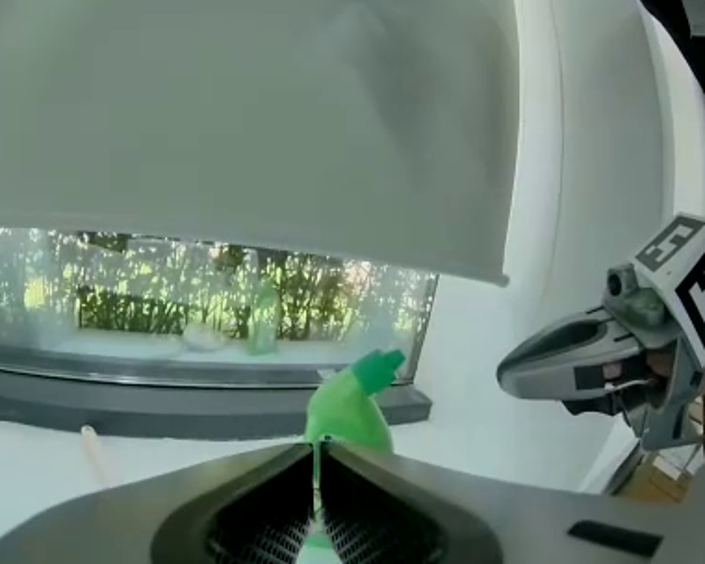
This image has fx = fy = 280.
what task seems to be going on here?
picking up a bottle
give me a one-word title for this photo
reaching
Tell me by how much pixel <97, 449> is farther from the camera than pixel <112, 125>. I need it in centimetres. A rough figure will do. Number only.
7
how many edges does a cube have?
a cube has twelve edges.
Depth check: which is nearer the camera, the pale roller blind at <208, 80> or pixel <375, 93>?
pale roller blind at <208, 80>
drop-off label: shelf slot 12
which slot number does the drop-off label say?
the label says slot 12.
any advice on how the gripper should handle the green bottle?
grip it gently around the body and keep it upright so it doesn't tip or leak.
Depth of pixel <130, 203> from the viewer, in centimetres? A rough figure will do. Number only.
20
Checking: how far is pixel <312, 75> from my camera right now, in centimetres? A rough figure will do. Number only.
26
